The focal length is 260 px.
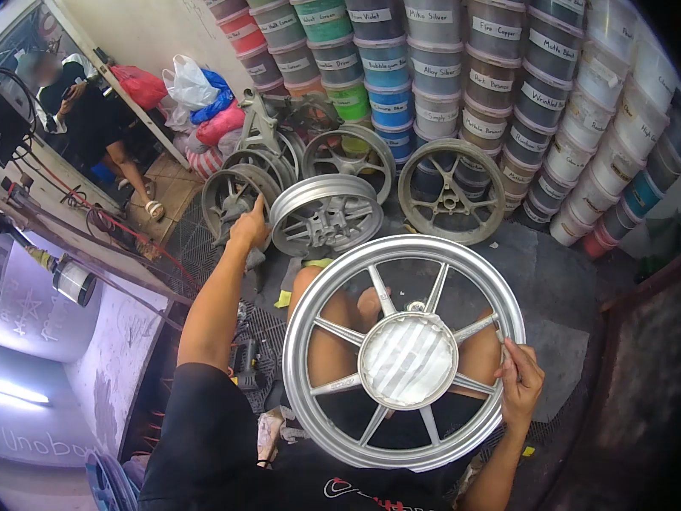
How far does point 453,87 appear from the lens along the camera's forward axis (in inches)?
23.81

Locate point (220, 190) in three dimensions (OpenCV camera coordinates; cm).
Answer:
(-51.8, -28.6, 103.0)

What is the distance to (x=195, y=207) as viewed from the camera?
4.366ft

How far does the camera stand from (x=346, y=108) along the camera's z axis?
82.4 centimetres

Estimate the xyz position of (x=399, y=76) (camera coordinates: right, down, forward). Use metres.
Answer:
(0.192, -0.539, 0.645)

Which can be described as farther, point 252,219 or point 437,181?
point 437,181

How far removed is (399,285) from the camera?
0.936 m

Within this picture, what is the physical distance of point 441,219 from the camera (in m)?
1.063

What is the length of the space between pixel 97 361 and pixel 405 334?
1268mm

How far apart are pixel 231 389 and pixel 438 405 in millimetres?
325

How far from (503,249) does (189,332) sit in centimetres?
103.1

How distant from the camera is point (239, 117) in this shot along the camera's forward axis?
1.105 meters

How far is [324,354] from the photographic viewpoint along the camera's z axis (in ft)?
1.434

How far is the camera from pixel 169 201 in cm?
145.9

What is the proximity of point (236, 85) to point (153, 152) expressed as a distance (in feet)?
4.802

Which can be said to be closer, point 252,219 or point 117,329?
point 252,219

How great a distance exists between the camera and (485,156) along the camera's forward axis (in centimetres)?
68.8

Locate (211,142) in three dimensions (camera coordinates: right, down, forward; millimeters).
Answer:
(-682, -612, 1186)

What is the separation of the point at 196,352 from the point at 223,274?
0.140 meters

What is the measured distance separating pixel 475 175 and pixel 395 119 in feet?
1.160
